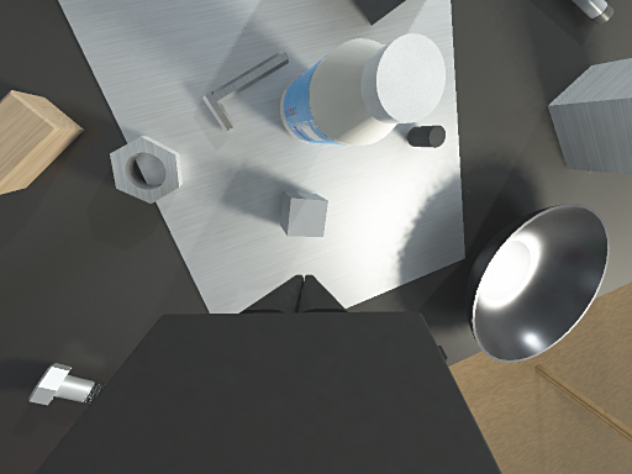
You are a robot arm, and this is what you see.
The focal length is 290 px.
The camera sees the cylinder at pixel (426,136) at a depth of 24.2cm.
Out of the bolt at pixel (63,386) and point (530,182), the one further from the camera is point (530,182).
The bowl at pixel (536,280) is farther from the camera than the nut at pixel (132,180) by 17.4cm.
